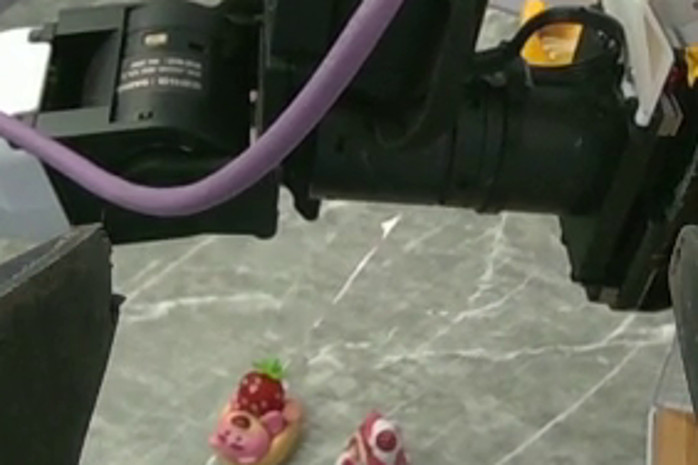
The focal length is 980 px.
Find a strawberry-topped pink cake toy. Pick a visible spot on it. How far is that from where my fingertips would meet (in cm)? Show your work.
Where the fingertips would meet: pixel (389, 251), depth ≈ 14.9 cm
Strawberry-topped pink cake toy: pixel (253, 439), depth ≈ 63.5 cm
Forward = object depth - fingertip depth = 63.5 - 14.9 = 48.6 cm
Right of the fingertips ≈ -10.6 cm
Down from the fingertips ≈ 18.3 cm
Total distance = √(forward² + right² + down²) = √(48.6² + (-10.6)² + 18.3²) = 53.0 cm
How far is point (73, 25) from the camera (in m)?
0.33
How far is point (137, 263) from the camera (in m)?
0.78
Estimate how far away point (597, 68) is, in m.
0.35
